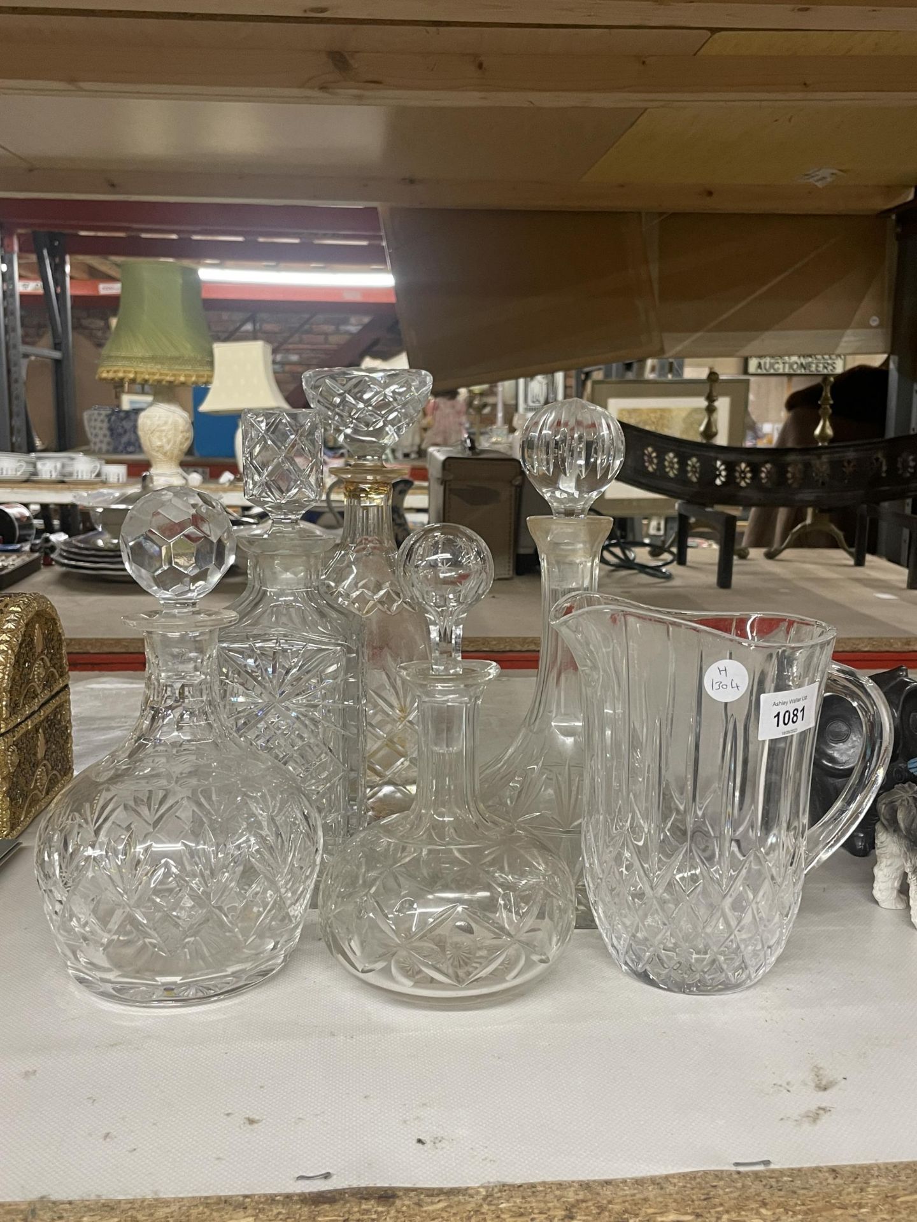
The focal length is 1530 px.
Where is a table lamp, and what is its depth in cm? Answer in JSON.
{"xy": [160, 354], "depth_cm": 319.4}
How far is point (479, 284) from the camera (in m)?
1.769
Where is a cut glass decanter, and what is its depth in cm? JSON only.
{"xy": [568, 567], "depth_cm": 99.3}
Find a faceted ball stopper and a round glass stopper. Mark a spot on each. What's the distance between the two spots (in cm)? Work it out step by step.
Faceted ball stopper: pixel (445, 583), depth ≈ 93.0 cm
Round glass stopper: pixel (571, 455), depth ≈ 98.6 cm
Difference in the image plane ≈ 11.7 cm
Depth difference = 98.6 - 93.0 = 5.6 cm
Straight-line distance = √(difference in the image plane² + depth difference²) = √(11.7² + 5.6²) = 13.0 cm
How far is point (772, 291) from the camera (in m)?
1.799
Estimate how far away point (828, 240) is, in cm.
177.9
